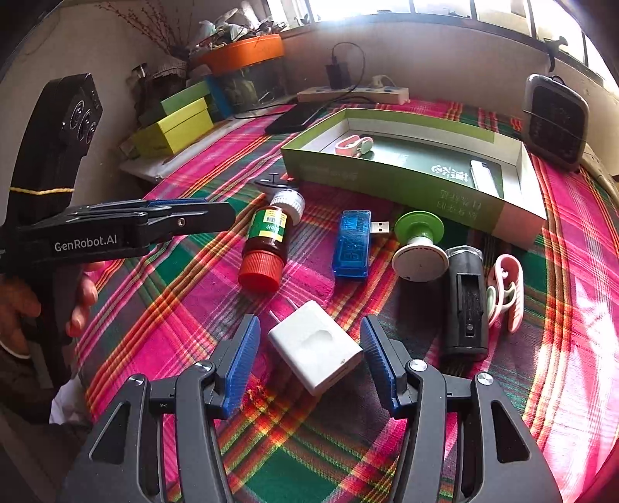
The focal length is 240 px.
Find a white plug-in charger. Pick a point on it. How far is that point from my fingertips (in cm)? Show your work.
Where the fingertips would meet: pixel (309, 325), depth: about 12.9 cm
White plug-in charger: pixel (315, 346), depth: about 10.9 cm
Ahead = object depth - fingertip depth = 10.9 - 12.9 = -2.0 cm
Right of the fingertips: about 0.2 cm
Down from the fingertips: about 0.5 cm
Straight-line distance = sqrt(ahead^2 + right^2 + down^2) = sqrt((-2.0)^2 + 0.2^2 + 0.5^2) = 2.1 cm
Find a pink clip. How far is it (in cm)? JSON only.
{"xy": [506, 290], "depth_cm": 10.7}
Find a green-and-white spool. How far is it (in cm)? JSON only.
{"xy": [419, 248], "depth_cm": 11.8}
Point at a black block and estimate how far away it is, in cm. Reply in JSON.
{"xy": [466, 305], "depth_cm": 10.2}
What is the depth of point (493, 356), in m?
0.10
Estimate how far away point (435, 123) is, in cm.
22.4
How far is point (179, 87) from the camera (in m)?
0.49
